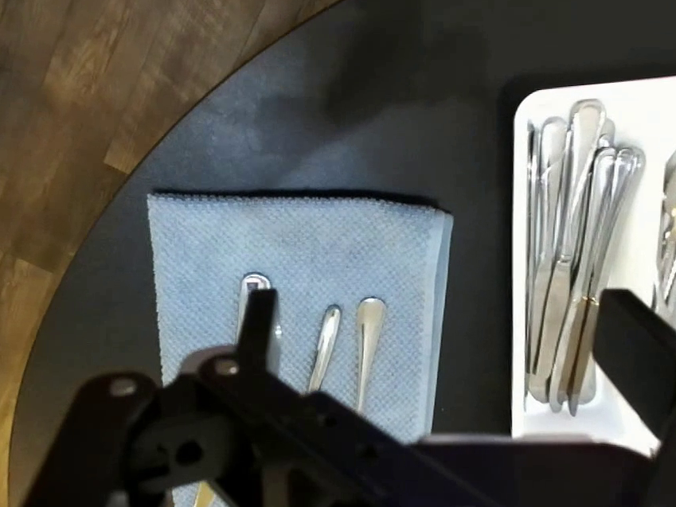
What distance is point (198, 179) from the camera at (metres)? approximately 0.417 m
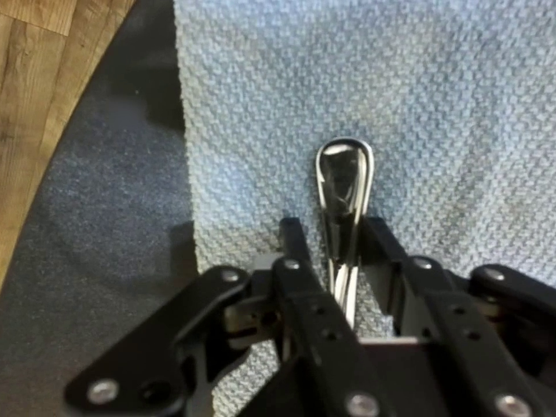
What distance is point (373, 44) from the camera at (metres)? approximately 0.166 m
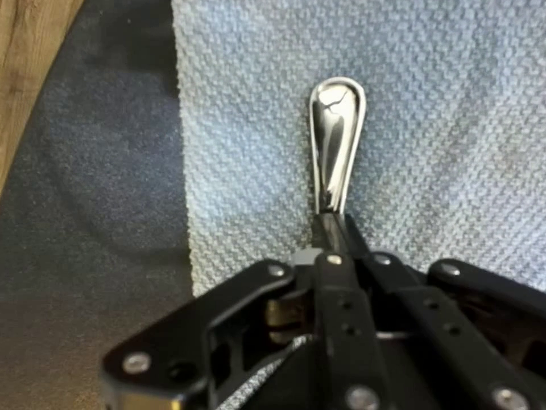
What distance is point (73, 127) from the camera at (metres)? approximately 0.176 m
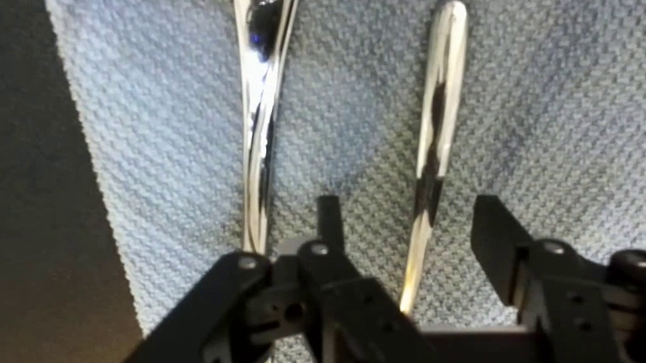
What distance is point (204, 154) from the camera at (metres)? approximately 0.170 m
